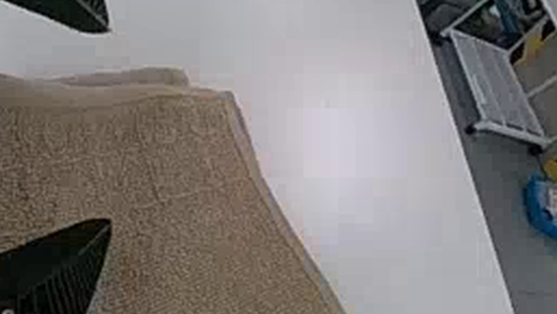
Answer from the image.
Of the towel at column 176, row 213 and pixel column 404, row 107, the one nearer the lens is the towel at column 176, row 213.
